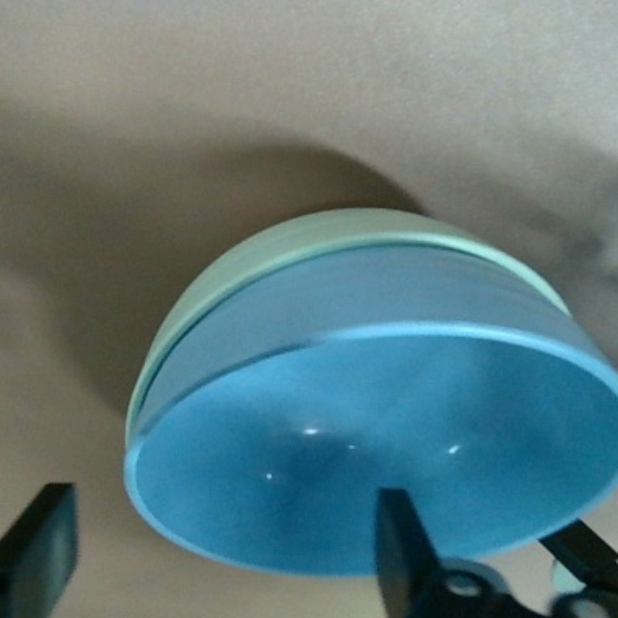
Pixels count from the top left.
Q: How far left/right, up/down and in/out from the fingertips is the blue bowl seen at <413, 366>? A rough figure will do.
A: 3 in to the right / 1 in up / 3 in forward
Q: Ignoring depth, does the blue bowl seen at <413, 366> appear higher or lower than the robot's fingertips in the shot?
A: higher
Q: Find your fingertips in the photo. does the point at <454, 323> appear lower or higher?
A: higher
